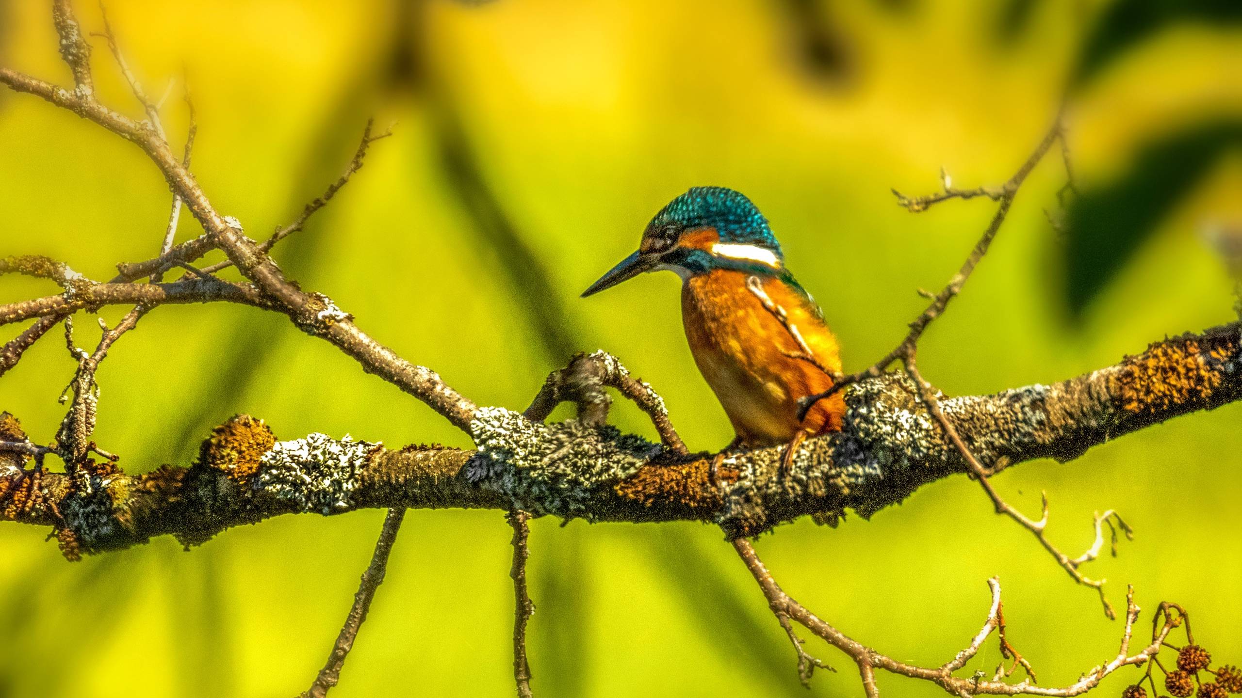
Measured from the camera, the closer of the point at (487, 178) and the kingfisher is the kingfisher.
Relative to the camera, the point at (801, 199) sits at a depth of 21.9 inches.
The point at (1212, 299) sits 21.4 inches from the camera.
